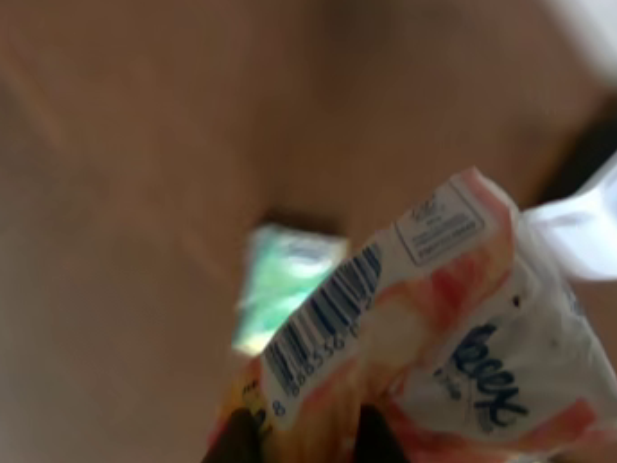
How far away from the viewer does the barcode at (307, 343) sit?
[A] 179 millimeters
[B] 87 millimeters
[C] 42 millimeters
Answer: [B] 87 millimeters
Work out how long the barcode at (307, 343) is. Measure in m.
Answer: 0.023 meters
